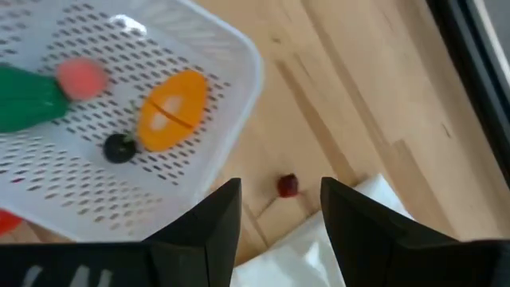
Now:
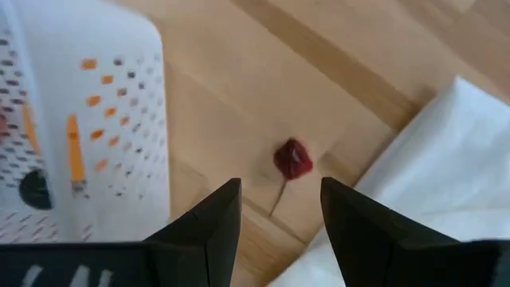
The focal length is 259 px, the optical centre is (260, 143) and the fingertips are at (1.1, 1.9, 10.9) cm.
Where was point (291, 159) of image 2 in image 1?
[290, 184]
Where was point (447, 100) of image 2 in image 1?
[373, 183]
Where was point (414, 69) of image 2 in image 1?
[362, 162]
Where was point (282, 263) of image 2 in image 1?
[246, 256]
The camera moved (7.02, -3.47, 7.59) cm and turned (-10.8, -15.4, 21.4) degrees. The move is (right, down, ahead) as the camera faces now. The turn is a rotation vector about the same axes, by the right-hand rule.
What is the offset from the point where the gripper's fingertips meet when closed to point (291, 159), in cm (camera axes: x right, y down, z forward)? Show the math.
Match in image 1: (290, 184)
Lens distortion: small
With the camera's turn undone = (290, 184) rotated by (10.8, 15.4, -21.4) degrees = (368, 109)
Disparity in x = 368 - 291 = 77 px
Pixels from centre = 368 - 260 = 108 px
Depth = (focal length × move right - pixels from centre × move ahead) / disparity = (259 × 7.02 - 108 × 7.59) / 77 = (1818.18 - 819.72) / 77 = 998.46 / 77 = 13.0 cm
Right of the camera = (x - centre x) × depth / focal length = (291 - 260) × 13.0 / 259 = 1.6 cm
Down from the camera = (y - centre y) × depth / focal length = (159 - 143) × 13.0 / 259 = 0.8 cm
Offset = (right, down, depth) - fingertips = (1.6, 0.8, 13.0) - (1.1, 1.9, 10.9) = (0.5, -1.1, 2.1) cm
Would the fingertips close on that exact spot? no
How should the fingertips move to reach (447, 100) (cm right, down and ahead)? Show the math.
Match in image 1: (373, 183)
Lens distortion: small
With the camera's turn undone = (373, 183) rotated by (10.8, 15.4, -21.4) degrees = (468, 71)
Disparity in y = 71 - 100 = -29 px
Pixels from centre = 71 - 143 = -72 px
Depth = (focal length × move down - pixels from centre × move ahead) / disparity = (259 × (-3.47) - (-72) × 7.59) / (-29) = (-898.73 - (-546.48)) / (-29) = -352.25 / (-29) = 12.1 cm
Right of the camera = (x - centre x) × depth / focal length = (447 - 260) × 12.1 / 259 = 8.7 cm
Down from the camera = (y - centre y) × depth / focal length = (100 - 143) × 12.1 / 259 = -2.0 cm
Offset = (right, down, depth) - fingertips = (8.7, -2.0, 12.1) - (1.1, 1.9, 10.9) = (7.6, -3.9, 1.2) cm
Would the fingertips close on that exact spot? no
